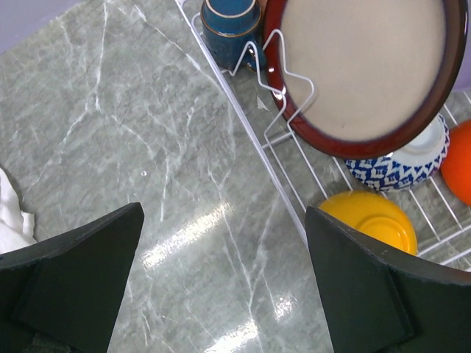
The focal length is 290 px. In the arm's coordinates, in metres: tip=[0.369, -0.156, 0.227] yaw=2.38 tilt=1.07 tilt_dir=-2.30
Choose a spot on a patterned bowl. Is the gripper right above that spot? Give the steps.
Patterned bowl: at (398, 170)
Spot straight below the gripper: (241, 223)
Offset right in the picture ≈ 0.164 m
Offset up in the picture ≈ 0.054 m
Picture right, in the arm's axes = (cos(yaw), sin(yaw)) = (cos(2.38), sin(2.38)) = (-0.724, 0.690)
Picture up, in the arm's axes = (-sin(yaw), cos(yaw)) = (-0.690, -0.724)
Move = offset right * picture right + offset up * picture up = 0.164 * (-0.724, 0.690) + 0.054 * (-0.690, -0.724) = (-0.156, 0.074) m
Target = tip + move = (0.369, -0.156) + (-0.156, 0.074) = (0.213, -0.082) m
Length of the move = sqrt((-0.156)^2 + 0.074^2) = 0.173 m
Lined up (within 0.02 m)? 0.173 >= 0.02, so no
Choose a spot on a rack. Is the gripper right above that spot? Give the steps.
Rack: at (306, 176)
Spot straight below the gripper: (241, 223)
Offset right in the picture ≈ 0.082 m
Offset up in the picture ≈ 0.060 m
Picture right, in the arm's axes = (cos(yaw), sin(yaw)) = (cos(2.38), sin(2.38)) = (-0.724, 0.690)
Picture up, in the arm's axes = (-sin(yaw), cos(yaw)) = (-0.690, -0.724)
Move = offset right * picture right + offset up * picture up = 0.082 * (-0.724, 0.690) + 0.060 * (-0.690, -0.724) = (-0.101, 0.013) m
Target = tip + move = (0.369, -0.156) + (-0.101, 0.013) = (0.268, -0.143) m
Length of the move = sqrt((-0.101)^2 + 0.013^2) = 0.102 m
Lined up (within 0.02 m)? 0.102 >= 0.02, so no
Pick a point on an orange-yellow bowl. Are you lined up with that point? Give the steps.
Orange-yellow bowl: at (369, 212)
Spot straight below the gripper: (241, 223)
Offset right in the picture ≈ 0.128 m
Offset up in the picture ≈ 0.010 m
Picture right, in the arm's axes = (cos(yaw), sin(yaw)) = (cos(2.38), sin(2.38)) = (-0.724, 0.690)
Picture up, in the arm's axes = (-sin(yaw), cos(yaw)) = (-0.690, -0.724)
Move = offset right * picture right + offset up * picture up = 0.128 * (-0.724, 0.690) + 0.010 * (-0.690, -0.724) = (-0.100, 0.081) m
Target = tip + move = (0.369, -0.156) + (-0.100, 0.081) = (0.269, -0.075) m
Length of the move = sqrt((-0.100)^2 + 0.081^2) = 0.129 m
Lined up (within 0.02 m)? 0.129 >= 0.02, so no
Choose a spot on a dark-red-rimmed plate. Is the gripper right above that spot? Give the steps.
Dark-red-rimmed plate: at (375, 147)
Spot straight below the gripper: (241, 223)
Offset right in the picture ≈ 0.129 m
Offset up in the picture ≈ 0.069 m
Picture right, in the arm's axes = (cos(yaw), sin(yaw)) = (cos(2.38), sin(2.38)) = (-0.724, 0.690)
Picture up, in the arm's axes = (-sin(yaw), cos(yaw)) = (-0.690, -0.724)
Move = offset right * picture right + offset up * picture up = 0.129 * (-0.724, 0.690) + 0.069 * (-0.690, -0.724) = (-0.141, 0.039) m
Target = tip + move = (0.369, -0.156) + (-0.141, 0.039) = (0.228, -0.117) m
Length of the move = sqrt((-0.141)^2 + 0.039^2) = 0.146 m
Lined up (within 0.02 m)? 0.146 >= 0.02, so no
